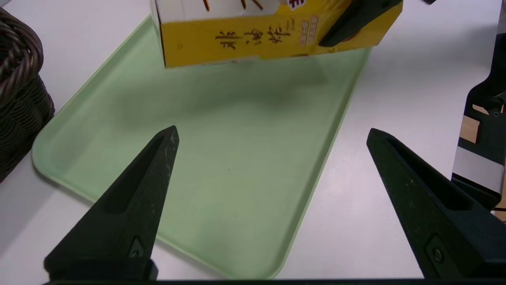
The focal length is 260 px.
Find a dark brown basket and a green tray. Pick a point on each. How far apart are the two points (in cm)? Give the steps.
Dark brown basket: pixel (27, 107), depth ≈ 20.9 cm
Green tray: pixel (255, 111), depth ≈ 29.3 cm
Difference across the image ≈ 19.1 cm
Depth difference = 29.3 − 20.9 = 8.4 cm
Total distance = √(difference across the image² + depth difference²) = √(19.1² + 8.4²) = 20.9 cm
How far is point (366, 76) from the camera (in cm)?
33.0
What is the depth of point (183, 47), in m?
0.185
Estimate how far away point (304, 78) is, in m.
0.316
